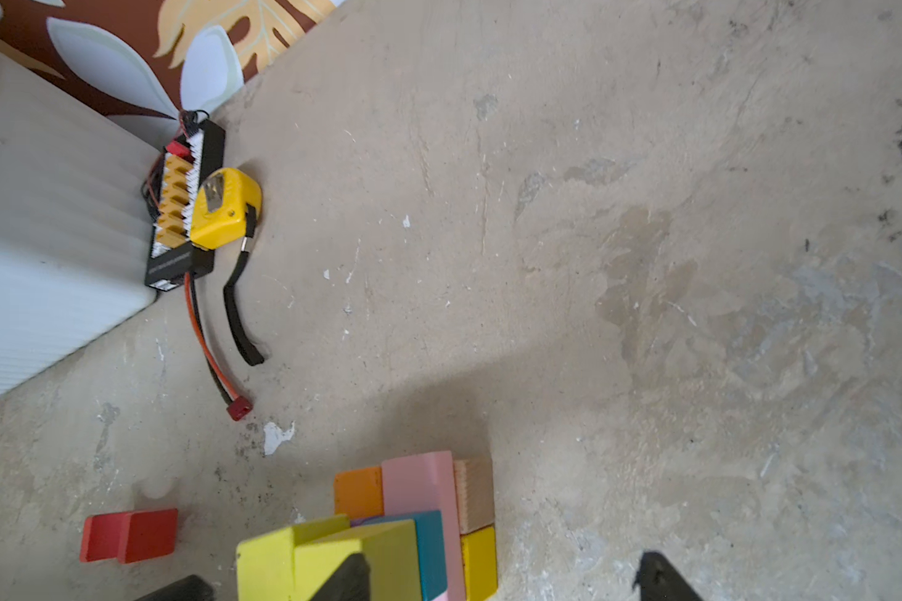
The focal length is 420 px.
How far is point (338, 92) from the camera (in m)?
0.334
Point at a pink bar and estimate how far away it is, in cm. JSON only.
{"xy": [418, 478], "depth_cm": 18.0}
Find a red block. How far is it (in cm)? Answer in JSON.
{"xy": [135, 537], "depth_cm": 28.7}
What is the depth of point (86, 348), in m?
0.421
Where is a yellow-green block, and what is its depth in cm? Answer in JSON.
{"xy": [386, 542], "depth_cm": 13.8}
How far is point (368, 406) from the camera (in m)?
0.257
